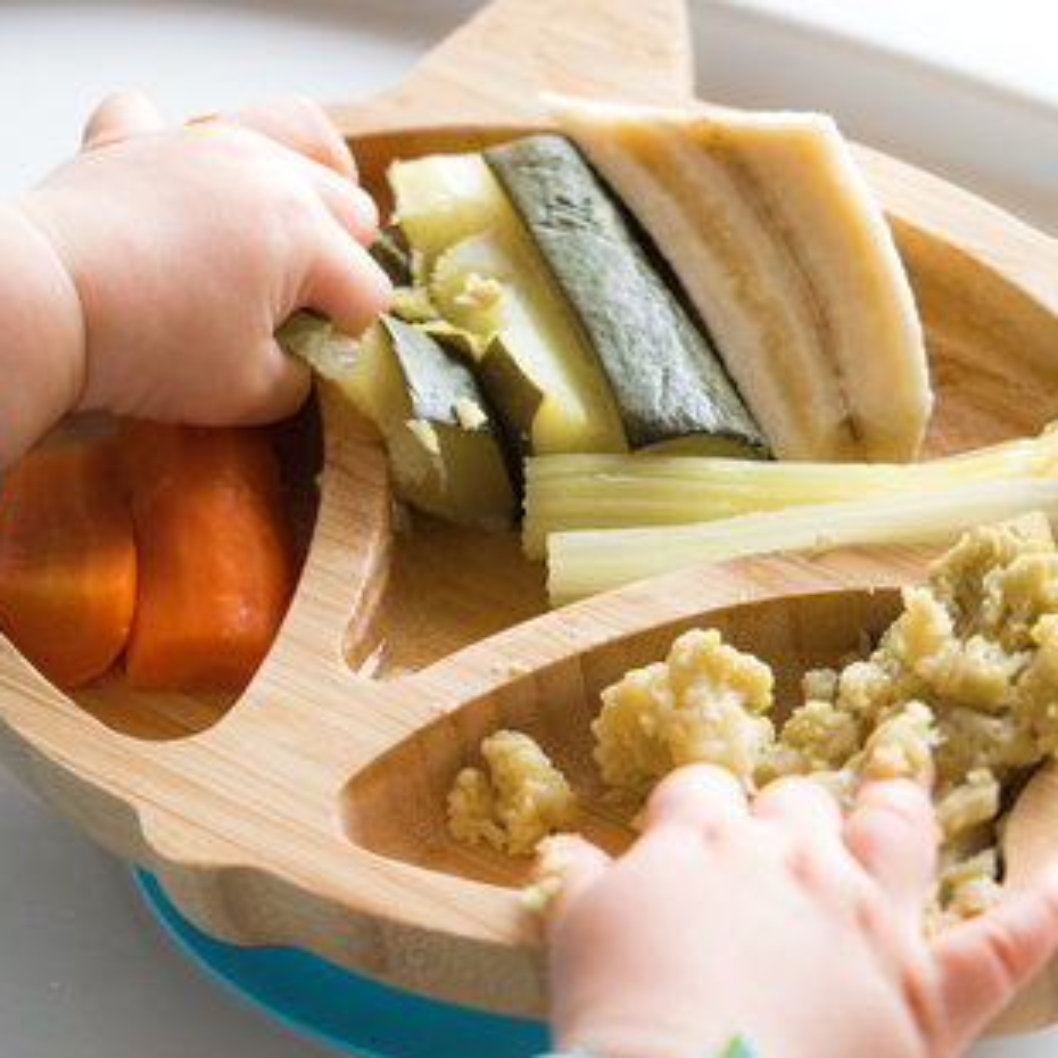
Tell me the distance from the viewpoint to the banana slice near (776, 267). roughly 51.1 cm
the depth at the green courgette slice near (622, 305)? roughly 50.5 cm
how far the orange carrot near (206, 554) from the green courgette slice near (622, 305) roughly 7.7 cm
Please tell me the depth of the steamed vegetable near (735, 489) as seen from the camera. roughly 49.5 cm
Please report the distance between the lens and the orange carrot near (206, 554). roughly 49.4 cm
Quick one: depth of the spot at pixel (158, 581)? roughly 49.5 cm
